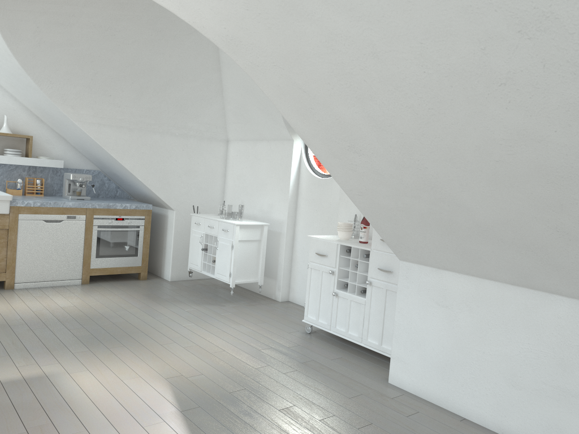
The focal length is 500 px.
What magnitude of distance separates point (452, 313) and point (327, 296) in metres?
1.41

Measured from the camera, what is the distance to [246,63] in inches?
102

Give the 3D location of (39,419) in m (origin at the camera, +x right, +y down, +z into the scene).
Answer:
(-1.37, 1.20, 2.75)

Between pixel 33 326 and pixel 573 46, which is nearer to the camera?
pixel 573 46

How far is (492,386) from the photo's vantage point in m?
3.07

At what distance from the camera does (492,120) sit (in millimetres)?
1960

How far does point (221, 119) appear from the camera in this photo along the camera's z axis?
20.7 feet

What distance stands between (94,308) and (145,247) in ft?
4.79

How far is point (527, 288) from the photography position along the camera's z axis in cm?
293

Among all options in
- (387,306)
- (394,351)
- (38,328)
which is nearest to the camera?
(394,351)

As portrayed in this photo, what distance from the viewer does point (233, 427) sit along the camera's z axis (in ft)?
9.32

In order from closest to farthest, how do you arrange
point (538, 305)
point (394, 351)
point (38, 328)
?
1. point (538, 305)
2. point (394, 351)
3. point (38, 328)

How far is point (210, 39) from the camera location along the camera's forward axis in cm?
260

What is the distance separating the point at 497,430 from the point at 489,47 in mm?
2414

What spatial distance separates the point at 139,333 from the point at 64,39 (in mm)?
2764

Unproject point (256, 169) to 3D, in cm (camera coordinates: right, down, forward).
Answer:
(-41, -41, 627)

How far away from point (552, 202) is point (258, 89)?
372cm

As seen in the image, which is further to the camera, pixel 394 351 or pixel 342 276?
pixel 342 276

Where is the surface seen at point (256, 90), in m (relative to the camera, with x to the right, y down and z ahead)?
(-0.36, -1.20, 5.42)

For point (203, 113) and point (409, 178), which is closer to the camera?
point (409, 178)

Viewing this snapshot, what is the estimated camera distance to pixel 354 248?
14.2ft

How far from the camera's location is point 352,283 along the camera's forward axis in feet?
14.3

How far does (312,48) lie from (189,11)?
0.72 meters
